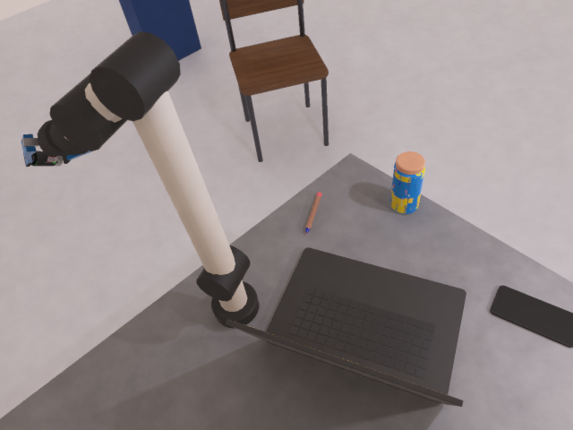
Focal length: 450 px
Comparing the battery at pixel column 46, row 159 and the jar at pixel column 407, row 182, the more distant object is the jar.
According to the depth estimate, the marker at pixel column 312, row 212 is 1090 millimeters from the camera.
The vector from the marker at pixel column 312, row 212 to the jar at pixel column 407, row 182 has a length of 235 millimeters.
